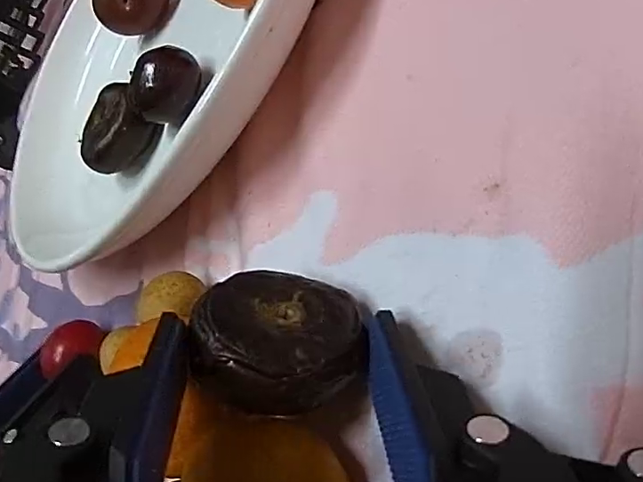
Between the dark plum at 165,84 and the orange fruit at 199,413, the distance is 12.5 cm.
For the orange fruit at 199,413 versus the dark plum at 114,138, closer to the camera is the orange fruit.
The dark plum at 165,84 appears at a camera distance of 20.0 cm.
